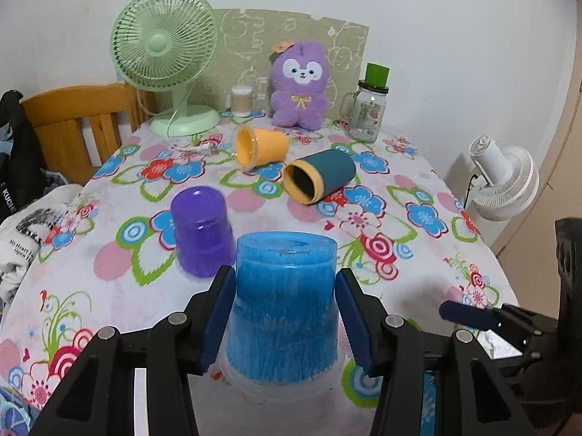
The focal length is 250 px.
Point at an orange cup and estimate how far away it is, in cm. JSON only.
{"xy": [261, 147], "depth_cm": 37.7}
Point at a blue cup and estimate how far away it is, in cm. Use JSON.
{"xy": [286, 305], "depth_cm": 9.1}
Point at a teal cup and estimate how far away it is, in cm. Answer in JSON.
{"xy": [319, 176], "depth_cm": 32.6}
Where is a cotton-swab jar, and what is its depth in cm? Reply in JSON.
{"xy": [243, 101], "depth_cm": 57.6}
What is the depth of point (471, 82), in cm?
55.7
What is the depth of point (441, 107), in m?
0.625
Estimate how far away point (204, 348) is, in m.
0.065
